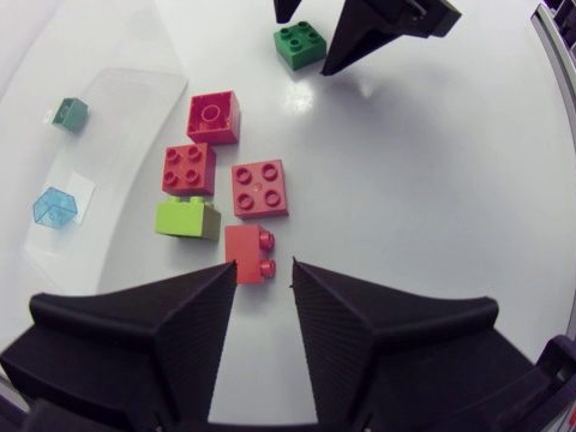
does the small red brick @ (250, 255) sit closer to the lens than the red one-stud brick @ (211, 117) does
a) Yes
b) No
a)
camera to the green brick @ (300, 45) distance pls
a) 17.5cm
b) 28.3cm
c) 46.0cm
a)
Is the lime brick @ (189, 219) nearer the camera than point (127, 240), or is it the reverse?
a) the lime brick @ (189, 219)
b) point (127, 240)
a)
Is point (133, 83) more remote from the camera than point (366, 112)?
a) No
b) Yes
a)
